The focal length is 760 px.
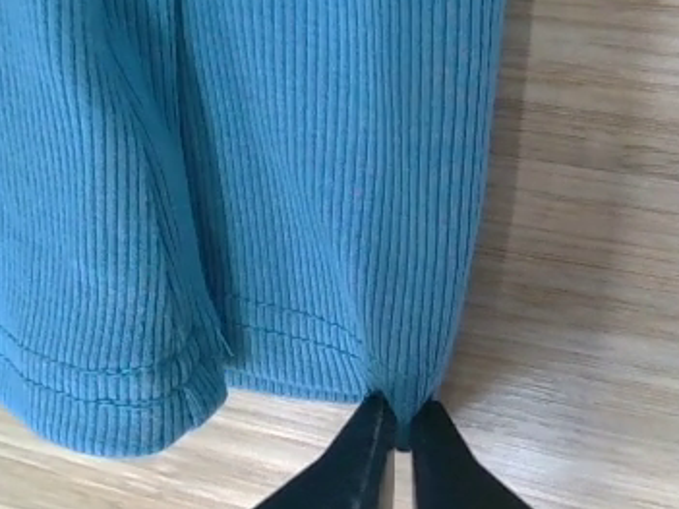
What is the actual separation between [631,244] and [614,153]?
0.02 m

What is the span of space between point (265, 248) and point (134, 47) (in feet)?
0.12

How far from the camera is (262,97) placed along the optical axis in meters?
0.12

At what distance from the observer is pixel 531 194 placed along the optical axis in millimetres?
120

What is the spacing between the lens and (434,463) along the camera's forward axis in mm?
105

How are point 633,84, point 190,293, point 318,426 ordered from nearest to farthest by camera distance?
point 633,84, point 190,293, point 318,426

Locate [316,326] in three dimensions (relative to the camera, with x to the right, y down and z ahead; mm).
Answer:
(-4, 13, 136)

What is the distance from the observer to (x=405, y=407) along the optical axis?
0.13 m

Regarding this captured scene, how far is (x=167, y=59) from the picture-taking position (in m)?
0.12

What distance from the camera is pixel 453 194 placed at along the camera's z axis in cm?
11.7

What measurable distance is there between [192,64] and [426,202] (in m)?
0.04

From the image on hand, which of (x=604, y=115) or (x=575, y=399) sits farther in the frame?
(x=575, y=399)

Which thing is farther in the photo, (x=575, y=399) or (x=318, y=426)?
(x=318, y=426)

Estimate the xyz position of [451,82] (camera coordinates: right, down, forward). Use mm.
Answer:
(16, -24, 109)

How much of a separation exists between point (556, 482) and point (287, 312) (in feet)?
0.21

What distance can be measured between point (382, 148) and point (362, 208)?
0.01 metres

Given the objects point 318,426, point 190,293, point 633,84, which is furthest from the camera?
point 318,426

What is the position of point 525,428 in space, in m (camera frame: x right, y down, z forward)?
(0.036, 0.034, 0.143)

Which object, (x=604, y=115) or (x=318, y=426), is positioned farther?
(x=318, y=426)

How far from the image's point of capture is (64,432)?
5.07 inches

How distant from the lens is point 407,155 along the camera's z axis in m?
0.12

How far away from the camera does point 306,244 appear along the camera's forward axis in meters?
0.13
